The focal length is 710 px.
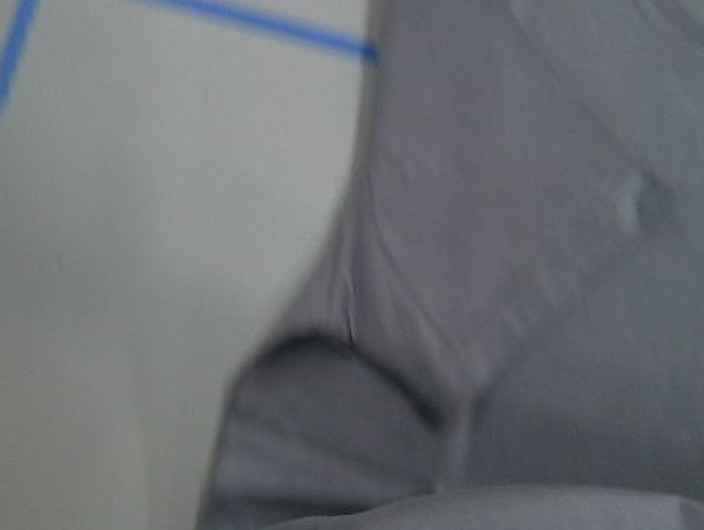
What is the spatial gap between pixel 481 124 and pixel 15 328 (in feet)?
0.813

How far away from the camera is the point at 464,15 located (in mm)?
379

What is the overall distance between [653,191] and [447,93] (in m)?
0.120

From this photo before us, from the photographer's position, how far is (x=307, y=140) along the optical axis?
13.90 inches

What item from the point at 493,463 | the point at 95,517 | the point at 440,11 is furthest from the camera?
the point at 440,11

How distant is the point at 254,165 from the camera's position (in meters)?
0.346

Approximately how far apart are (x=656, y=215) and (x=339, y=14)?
0.195 meters

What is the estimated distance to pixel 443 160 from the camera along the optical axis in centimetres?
36.3

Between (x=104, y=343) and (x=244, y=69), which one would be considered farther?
(x=244, y=69)

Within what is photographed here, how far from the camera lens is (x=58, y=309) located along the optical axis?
0.316m

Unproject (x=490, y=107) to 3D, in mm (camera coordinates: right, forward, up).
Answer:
(71, 372, 81)

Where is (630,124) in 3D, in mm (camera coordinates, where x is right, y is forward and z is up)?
(147, 387, 75)

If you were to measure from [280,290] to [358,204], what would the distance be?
2.27 inches

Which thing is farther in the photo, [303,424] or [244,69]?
[244,69]

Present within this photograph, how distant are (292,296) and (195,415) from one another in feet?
0.233

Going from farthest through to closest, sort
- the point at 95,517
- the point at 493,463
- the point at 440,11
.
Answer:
the point at 440,11 > the point at 493,463 > the point at 95,517

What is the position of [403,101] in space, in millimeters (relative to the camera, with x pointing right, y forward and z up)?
(26, 365, 84)

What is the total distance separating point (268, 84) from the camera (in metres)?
0.355

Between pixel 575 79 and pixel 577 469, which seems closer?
pixel 577 469

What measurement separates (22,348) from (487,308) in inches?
8.66

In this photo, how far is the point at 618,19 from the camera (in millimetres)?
399

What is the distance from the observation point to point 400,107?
0.364m

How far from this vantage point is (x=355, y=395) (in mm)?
334
